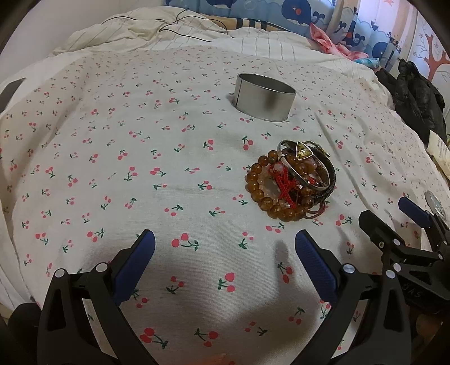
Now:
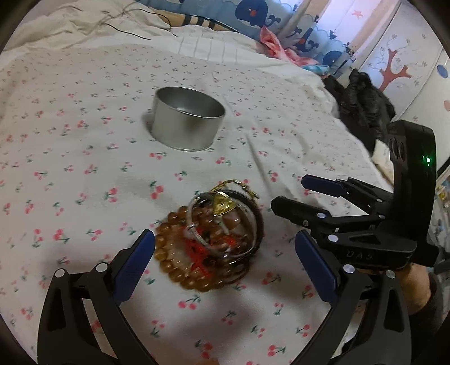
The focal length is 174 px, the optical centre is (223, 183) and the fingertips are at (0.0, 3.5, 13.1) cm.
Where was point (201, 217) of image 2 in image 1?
[288, 157]
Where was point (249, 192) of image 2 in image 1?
[322, 150]
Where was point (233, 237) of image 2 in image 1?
[312, 179]
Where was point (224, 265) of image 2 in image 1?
[306, 195]
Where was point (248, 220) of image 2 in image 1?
[323, 169]
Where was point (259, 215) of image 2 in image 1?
[331, 167]
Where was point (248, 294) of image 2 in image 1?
[324, 229]
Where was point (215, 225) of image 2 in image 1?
[298, 163]
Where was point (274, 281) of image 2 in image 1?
[346, 223]
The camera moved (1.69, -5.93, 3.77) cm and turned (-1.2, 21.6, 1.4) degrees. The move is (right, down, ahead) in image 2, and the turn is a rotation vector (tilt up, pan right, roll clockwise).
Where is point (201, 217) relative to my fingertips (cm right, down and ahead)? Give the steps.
In image 1: (288, 157)
Lens distortion: small
With the camera's turn undone = (288, 157) rotated by (1.2, -21.6, -1.4) degrees = (219, 154)
Disparity in y = 154 - 217 = -63 px
Pixels from centre = 154 - 183 = -29 px
Depth = (focal length × move down - pixels from centre × move ahead) / disparity = (174 × (-5.93) - (-29) × 3.77) / (-63) = (-1031.82 - (-109.33)) / (-63) = -922.49 / (-63) = 14.6 cm
Right of the camera = (x - centre x) × depth / focal length = (201 - 223) × 14.6 / 174 = -1.8 cm
Down from the camera = (y - centre y) × depth / focal length = (217 - 183) × 14.6 / 174 = 2.9 cm
Offset = (right, down, depth) - fingertips = (-1.8, 2.9, 14.6) - (0.0, 3.5, 13.1) = (-1.8, -0.6, 1.5) cm
Is that point where the fingertips would close? no
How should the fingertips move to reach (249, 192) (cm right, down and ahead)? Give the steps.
In image 1: (322, 150)
Lens distortion: too large to triangulate
Depth by eye ≈ 19.3 cm
Right of the camera = (x - centre x) × depth / focal length = (249 - 223) × 19.3 / 174 = 2.9 cm
Down from the camera = (y - centre y) × depth / focal length = (192 - 183) × 19.3 / 174 = 1.0 cm
Offset = (right, down, depth) - fingertips = (2.9, 1.0, 19.3) - (0.0, 3.5, 13.1) = (2.9, -2.5, 6.2) cm
Is that point where the fingertips would close? no
